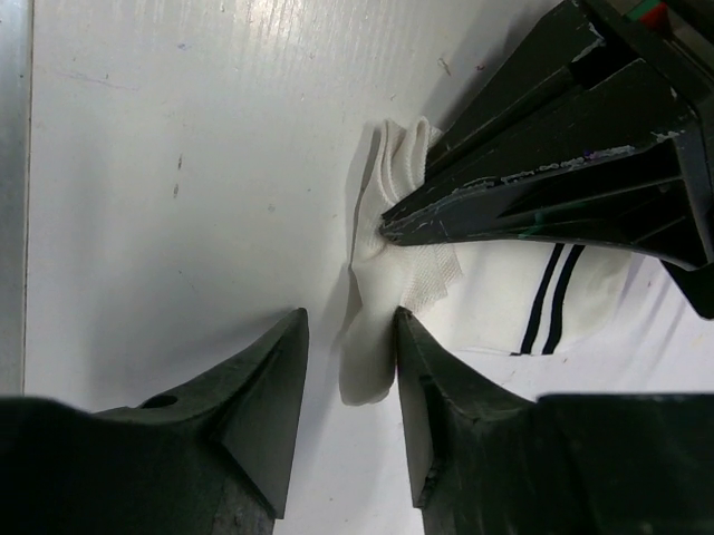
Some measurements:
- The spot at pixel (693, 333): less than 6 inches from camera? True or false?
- false
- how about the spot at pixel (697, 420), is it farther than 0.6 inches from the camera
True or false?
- true
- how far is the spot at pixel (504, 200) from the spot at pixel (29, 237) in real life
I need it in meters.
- 0.132 meters
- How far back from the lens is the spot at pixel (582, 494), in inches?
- 1.2 inches
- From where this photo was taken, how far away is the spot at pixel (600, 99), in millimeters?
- 107 millimeters
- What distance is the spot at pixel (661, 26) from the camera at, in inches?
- 4.3 inches
